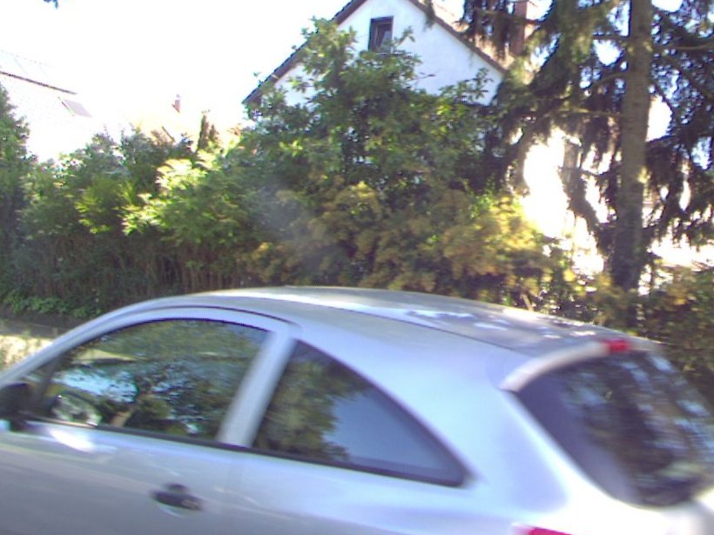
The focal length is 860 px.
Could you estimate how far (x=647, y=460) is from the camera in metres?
2.65

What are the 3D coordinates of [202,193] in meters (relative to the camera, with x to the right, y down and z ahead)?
(-2.08, -0.96, 12.46)

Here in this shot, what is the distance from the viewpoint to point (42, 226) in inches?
623

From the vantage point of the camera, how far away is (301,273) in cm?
1149

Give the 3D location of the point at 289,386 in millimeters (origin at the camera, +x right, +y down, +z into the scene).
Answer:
(-198, 351, 2656)

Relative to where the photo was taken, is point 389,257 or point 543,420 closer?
point 543,420

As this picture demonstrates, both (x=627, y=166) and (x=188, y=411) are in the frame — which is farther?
(x=627, y=166)

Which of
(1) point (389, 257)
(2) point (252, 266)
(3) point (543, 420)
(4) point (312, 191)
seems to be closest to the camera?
(3) point (543, 420)

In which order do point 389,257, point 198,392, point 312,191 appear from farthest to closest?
point 312,191, point 389,257, point 198,392

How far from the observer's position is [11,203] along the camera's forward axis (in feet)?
54.2

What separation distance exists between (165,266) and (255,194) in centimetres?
212

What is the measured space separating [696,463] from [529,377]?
70cm

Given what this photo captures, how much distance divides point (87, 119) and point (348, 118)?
32.1 meters

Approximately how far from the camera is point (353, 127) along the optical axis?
12.6 metres

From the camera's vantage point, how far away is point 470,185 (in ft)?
44.0

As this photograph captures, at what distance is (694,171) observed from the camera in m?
14.0

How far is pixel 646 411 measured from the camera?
303 cm

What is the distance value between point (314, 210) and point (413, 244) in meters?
1.75

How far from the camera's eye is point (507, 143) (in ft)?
41.6

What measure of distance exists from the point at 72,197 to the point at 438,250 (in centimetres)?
769

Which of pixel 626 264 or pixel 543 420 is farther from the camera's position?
pixel 626 264

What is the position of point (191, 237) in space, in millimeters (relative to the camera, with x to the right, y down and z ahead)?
(-2168, -359, 12045)

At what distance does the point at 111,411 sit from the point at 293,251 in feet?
25.5
